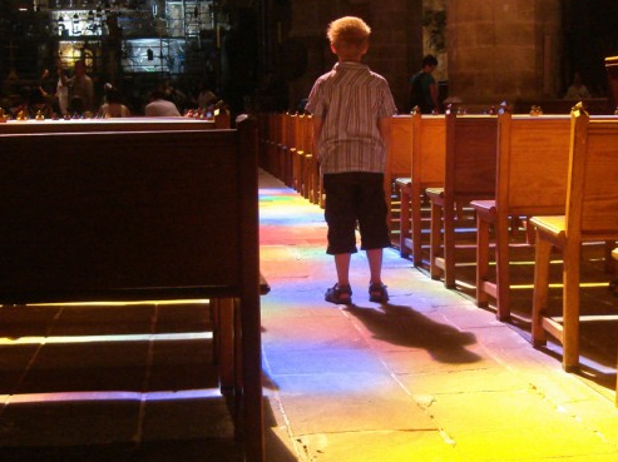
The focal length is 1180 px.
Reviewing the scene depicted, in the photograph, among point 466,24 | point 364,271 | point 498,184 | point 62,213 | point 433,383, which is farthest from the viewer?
point 466,24

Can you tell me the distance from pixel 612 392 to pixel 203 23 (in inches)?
1491

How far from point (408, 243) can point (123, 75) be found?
29.4m

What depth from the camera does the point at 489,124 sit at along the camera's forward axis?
655cm

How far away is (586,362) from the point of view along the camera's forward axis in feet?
15.3

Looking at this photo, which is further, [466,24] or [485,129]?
[466,24]

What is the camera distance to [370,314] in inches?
232

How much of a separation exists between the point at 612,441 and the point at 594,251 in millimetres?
4747

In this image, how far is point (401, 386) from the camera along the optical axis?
432 cm

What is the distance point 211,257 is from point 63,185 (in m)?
0.43

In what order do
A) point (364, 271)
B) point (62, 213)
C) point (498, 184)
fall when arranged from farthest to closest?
point (364, 271) → point (498, 184) → point (62, 213)

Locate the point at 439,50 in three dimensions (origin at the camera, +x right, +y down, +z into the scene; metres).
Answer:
(2.85, -3.94, 25.86)

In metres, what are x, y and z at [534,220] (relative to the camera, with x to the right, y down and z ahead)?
(0.96, -0.04, 5.01)

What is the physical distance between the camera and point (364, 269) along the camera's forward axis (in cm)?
757

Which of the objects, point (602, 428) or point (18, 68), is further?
point (18, 68)

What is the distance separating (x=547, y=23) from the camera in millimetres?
13962

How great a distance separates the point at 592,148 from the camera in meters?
4.46

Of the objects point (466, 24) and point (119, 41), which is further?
point (119, 41)

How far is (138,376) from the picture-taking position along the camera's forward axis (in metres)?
4.60

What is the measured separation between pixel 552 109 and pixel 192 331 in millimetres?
8753

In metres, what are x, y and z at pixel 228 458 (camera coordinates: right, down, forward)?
(-0.23, 0.67, 3.47)

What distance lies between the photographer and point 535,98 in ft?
46.0

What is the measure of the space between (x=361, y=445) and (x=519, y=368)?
123cm
